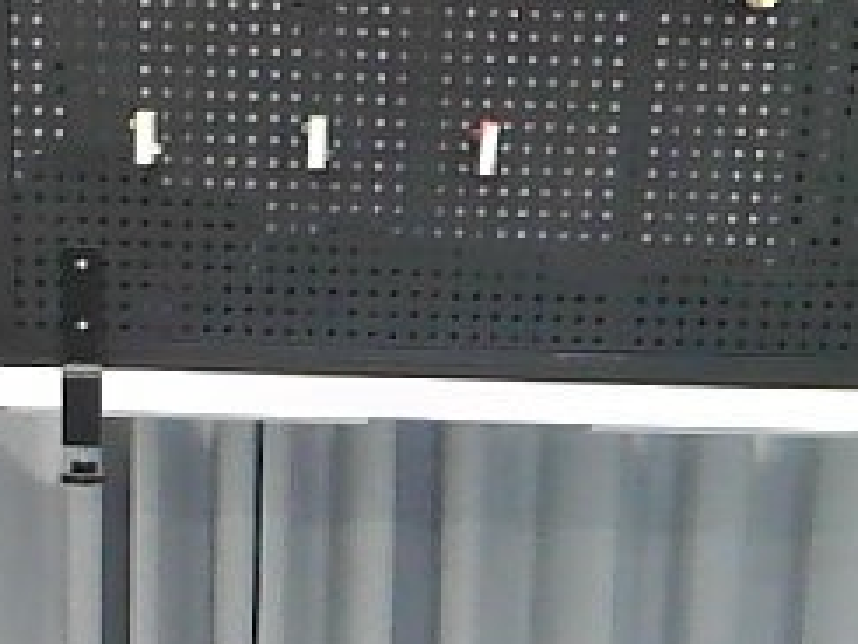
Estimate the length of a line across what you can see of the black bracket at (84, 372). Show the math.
Physical size ≈ 17.6 cm
Edge pixels: (84, 250), (84, 484)
Size in pixels = 484 - 250 = 234 px
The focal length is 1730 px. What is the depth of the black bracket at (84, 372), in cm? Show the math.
Distance = focal length · physical size / size in pixels = 1730 · 17.6 / 234 = 130.1 cm
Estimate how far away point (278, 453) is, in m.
2.023
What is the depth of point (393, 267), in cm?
130.5
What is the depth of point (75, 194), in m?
1.287
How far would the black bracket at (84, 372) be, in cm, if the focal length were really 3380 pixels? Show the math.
Distance = focal length · physical size / size in pixels = 3380 · 17.6 / 234 = 254.2 cm
